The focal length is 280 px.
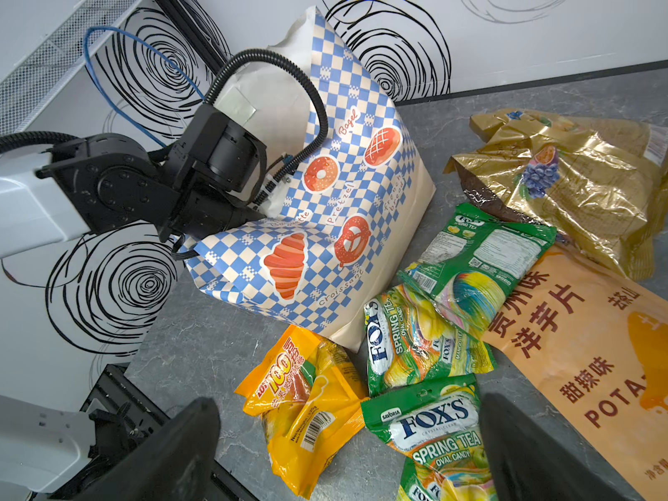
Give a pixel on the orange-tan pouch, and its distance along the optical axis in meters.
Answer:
[606,368], 0.248 meters

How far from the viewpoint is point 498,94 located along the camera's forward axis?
1.635ft

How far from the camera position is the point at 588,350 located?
0.855 ft

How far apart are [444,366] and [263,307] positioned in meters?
0.216

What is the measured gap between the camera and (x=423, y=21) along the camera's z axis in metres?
0.510

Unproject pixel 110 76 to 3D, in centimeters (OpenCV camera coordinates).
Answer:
(-47.0, -34.5, 61.5)

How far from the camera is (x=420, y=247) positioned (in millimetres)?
439

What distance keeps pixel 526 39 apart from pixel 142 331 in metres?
0.992

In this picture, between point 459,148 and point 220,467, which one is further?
point 459,148

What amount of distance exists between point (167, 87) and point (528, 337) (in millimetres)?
872

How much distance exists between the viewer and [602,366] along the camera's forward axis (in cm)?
25.1

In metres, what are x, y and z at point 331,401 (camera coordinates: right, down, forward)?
(-0.002, 0.164, 0.328)

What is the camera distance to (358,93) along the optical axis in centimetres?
30.3

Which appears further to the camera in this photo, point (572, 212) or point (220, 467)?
point (220, 467)

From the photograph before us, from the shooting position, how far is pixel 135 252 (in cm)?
68.9

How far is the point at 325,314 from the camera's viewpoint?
0.328m

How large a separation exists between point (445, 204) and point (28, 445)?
1.925 feet

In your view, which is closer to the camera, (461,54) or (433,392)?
(433,392)
